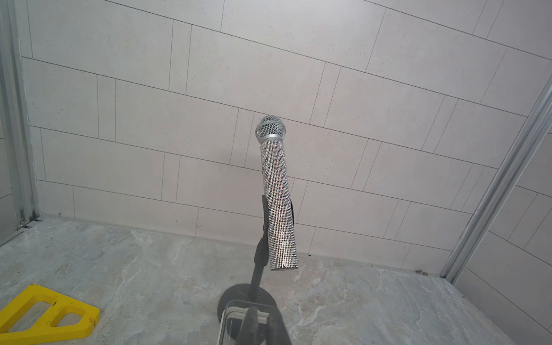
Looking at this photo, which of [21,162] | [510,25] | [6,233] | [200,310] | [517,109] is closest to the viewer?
[200,310]

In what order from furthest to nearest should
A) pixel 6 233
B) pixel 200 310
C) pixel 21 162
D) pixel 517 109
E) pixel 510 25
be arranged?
pixel 517 109 → pixel 510 25 → pixel 21 162 → pixel 6 233 → pixel 200 310

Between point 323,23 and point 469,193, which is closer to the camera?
point 323,23

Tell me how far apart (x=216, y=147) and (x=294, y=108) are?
20.1 centimetres

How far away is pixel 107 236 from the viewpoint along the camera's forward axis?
0.494 meters

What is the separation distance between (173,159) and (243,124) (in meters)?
0.183

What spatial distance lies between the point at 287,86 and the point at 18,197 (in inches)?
25.09

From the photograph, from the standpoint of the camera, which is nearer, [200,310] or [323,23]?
[200,310]

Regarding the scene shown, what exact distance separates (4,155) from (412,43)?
2.895 feet

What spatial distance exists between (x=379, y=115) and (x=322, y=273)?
38.4cm

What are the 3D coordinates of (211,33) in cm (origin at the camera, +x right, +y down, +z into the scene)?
(-13.3, -26.5, 47.4)

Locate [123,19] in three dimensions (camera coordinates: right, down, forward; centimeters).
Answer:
(-29.9, -27.9, 44.7)

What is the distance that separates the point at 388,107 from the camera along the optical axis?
1.860 feet

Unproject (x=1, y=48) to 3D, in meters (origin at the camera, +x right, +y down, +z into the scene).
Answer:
(-0.506, -0.216, 0.407)

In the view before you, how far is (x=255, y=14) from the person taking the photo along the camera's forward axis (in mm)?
475

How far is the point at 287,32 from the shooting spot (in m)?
0.492

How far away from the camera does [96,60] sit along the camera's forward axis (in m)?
0.459

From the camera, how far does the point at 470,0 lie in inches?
20.57

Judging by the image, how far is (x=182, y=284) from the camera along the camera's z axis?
0.428 m

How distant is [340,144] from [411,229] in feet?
1.075

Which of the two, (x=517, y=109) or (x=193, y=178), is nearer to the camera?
(x=193, y=178)

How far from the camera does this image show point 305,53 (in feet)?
1.669

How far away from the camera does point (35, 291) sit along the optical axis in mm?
326
